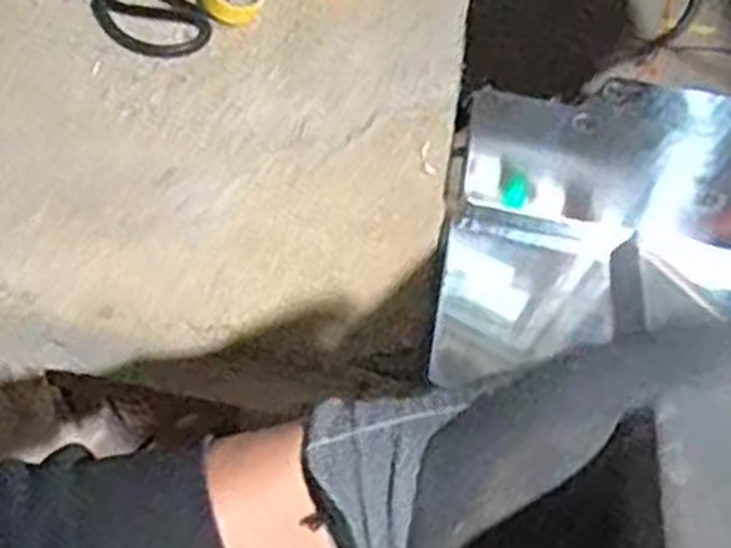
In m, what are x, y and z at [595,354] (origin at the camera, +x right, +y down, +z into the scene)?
(0.080, 0.028, 0.360)

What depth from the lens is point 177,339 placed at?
64.2 centimetres

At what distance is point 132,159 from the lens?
2.273 ft

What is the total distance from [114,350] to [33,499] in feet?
0.958

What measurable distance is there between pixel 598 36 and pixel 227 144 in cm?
148.2

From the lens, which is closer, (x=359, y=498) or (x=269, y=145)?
(x=359, y=498)

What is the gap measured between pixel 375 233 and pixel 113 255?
0.598 ft

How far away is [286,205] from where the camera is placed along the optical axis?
69.3 cm

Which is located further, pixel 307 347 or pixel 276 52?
pixel 276 52

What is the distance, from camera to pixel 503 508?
35.3 centimetres

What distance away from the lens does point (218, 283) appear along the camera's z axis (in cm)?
65.7

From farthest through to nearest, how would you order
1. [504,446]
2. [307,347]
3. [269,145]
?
[269,145], [307,347], [504,446]

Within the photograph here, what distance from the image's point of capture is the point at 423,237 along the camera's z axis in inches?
27.18

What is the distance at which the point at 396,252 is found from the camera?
2.238ft

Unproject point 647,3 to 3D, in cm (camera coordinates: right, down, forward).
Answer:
(53.7, -52.5, 199.2)

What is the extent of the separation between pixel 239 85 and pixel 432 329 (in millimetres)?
238

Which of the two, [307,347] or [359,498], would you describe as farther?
[307,347]

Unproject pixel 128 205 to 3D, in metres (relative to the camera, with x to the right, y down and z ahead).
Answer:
(-0.167, -0.049, 0.673)

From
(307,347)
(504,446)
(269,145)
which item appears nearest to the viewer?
(504,446)

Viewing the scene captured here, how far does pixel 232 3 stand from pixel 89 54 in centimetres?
11.9

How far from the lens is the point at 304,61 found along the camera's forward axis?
75.2 centimetres

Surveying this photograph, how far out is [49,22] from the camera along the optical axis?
2.438ft

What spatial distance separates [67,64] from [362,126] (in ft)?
0.762
